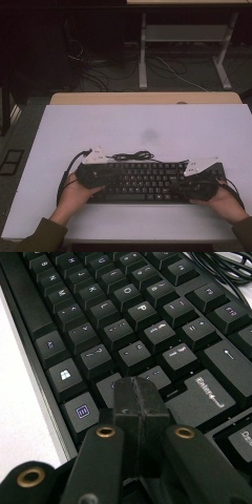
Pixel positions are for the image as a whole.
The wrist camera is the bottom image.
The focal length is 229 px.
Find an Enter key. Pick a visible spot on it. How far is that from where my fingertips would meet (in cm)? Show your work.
Where the fingertips would meet: at (126, 395), depth: about 11.2 cm
Enter key: at (202, 396), depth: about 10.8 cm
Ahead = object depth - fingertip depth = 10.8 - 11.2 = -0.4 cm
Right of the fingertips: about 3.5 cm
Down from the fingertips: about 0.0 cm
Straight-line distance = sqrt(ahead^2 + right^2 + down^2) = sqrt((-0.4)^2 + 3.5^2 + 0.0^2) = 3.5 cm
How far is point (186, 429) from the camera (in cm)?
7.0
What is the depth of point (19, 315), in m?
0.159
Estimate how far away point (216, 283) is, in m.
0.142
